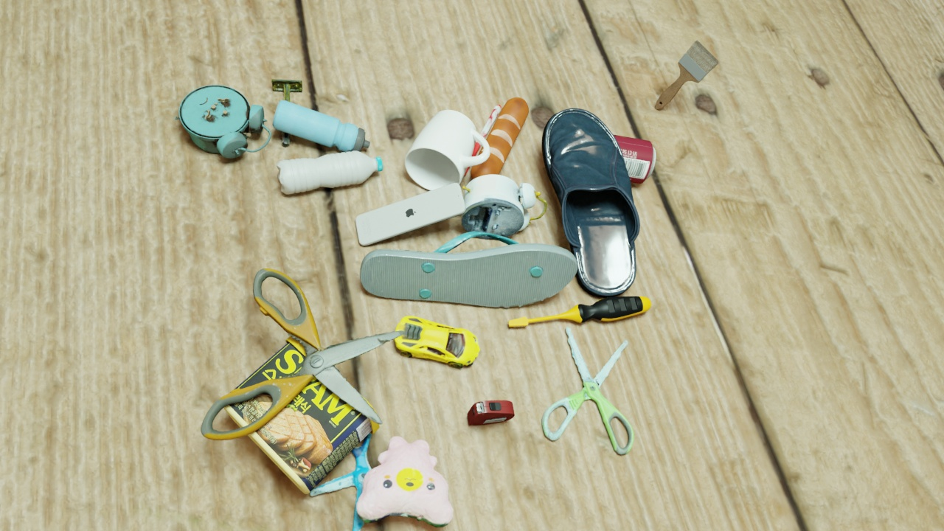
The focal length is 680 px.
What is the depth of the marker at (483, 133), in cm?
98.7
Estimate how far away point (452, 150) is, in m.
0.877
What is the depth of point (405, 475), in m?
0.700
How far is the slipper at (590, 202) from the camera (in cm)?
89.4
